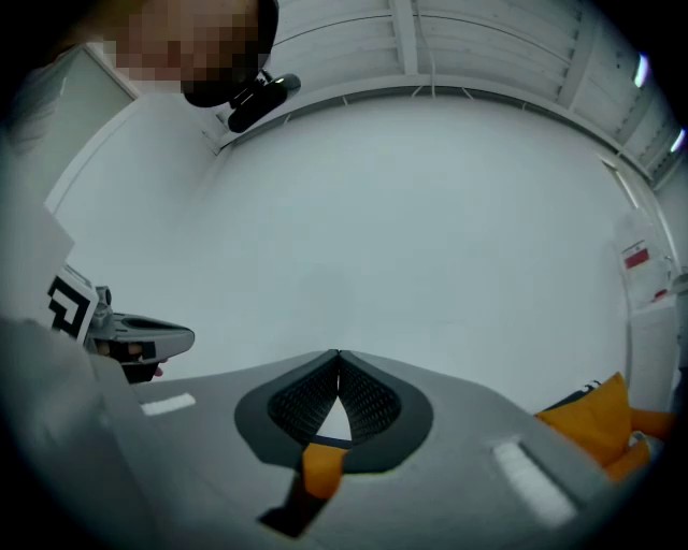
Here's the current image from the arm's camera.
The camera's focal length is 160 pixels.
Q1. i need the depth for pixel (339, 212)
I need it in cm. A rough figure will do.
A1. about 63 cm

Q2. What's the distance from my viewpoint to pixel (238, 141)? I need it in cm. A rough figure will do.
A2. about 125 cm

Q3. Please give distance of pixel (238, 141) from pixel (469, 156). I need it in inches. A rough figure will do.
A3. about 80 in

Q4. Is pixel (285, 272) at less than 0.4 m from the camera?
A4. nope

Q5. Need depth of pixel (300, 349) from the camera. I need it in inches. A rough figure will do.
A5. about 19 in

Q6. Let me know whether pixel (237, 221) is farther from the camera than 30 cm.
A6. yep

